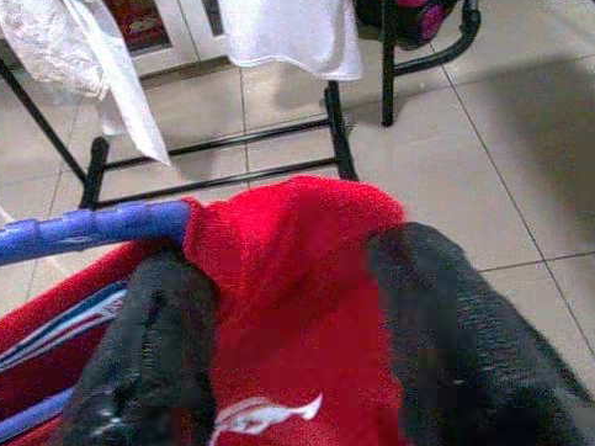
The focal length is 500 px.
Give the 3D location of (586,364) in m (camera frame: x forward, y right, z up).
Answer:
(0.825, 0.459, -0.224)

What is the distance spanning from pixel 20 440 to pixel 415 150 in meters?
1.065

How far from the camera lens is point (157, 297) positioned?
7.4cm

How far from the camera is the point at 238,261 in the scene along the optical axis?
0.090 meters

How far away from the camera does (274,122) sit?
1.255 metres

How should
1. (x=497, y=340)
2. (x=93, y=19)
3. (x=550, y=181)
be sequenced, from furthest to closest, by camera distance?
(x=550, y=181), (x=93, y=19), (x=497, y=340)

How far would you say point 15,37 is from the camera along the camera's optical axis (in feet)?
2.577

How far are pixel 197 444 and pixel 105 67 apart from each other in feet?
2.832

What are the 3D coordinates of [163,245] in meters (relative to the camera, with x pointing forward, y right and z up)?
(0.091, -0.025, -0.004)

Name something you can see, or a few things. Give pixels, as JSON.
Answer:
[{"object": "red shirt", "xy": [291, 318]}]

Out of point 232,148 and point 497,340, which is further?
point 232,148

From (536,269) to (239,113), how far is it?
786 millimetres

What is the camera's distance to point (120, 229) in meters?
0.089

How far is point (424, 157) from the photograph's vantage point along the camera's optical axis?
1.100 metres

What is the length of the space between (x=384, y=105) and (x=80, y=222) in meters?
1.099

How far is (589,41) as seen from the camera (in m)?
1.213

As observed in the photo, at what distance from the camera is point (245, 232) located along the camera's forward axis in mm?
92

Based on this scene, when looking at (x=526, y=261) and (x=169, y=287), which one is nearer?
(x=169, y=287)
